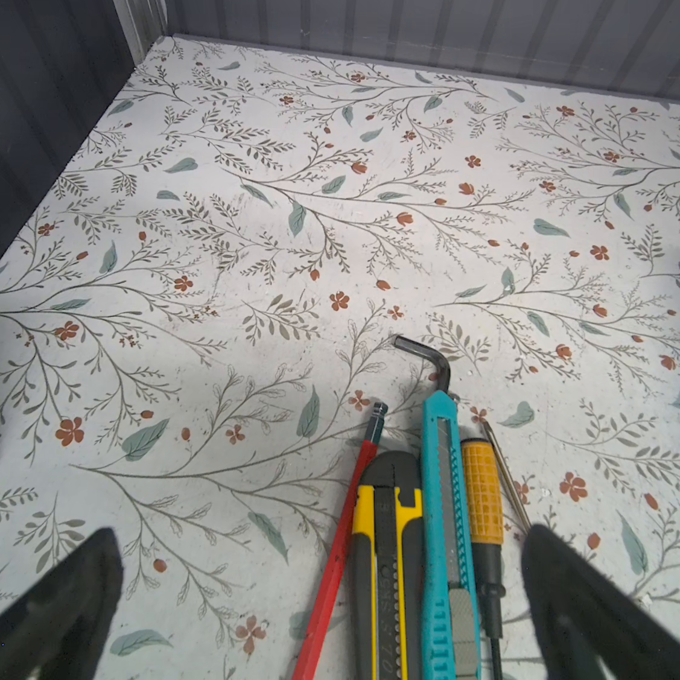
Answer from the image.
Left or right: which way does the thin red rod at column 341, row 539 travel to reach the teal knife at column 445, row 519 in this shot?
right
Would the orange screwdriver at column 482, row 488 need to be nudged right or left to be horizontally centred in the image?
left
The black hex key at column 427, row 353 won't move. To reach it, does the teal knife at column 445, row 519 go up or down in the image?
up
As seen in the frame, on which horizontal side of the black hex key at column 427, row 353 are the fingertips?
left
